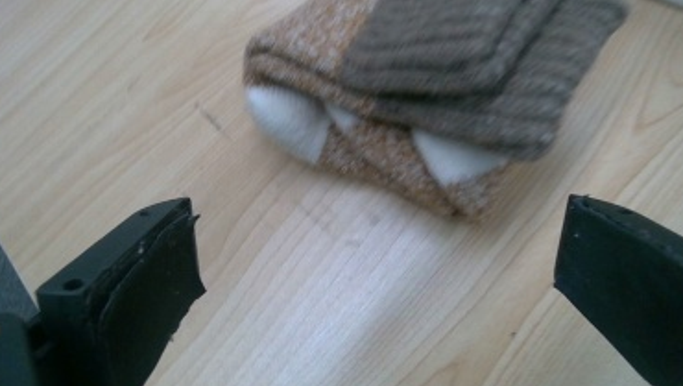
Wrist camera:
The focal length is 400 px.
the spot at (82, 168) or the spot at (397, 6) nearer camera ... the spot at (397, 6)
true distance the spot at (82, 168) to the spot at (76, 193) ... 1.7cm
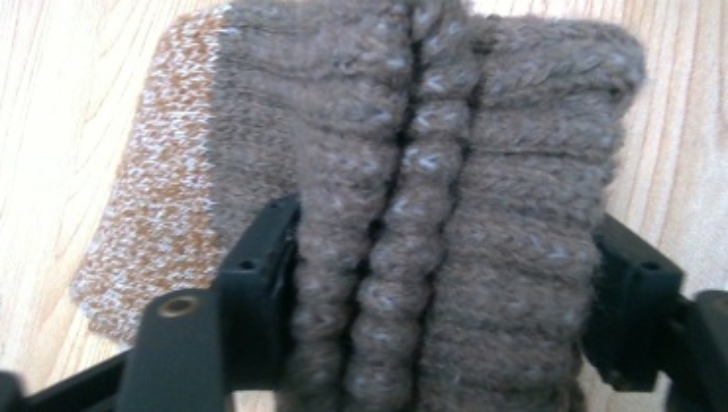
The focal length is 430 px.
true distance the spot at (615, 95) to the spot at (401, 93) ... 3.6cm
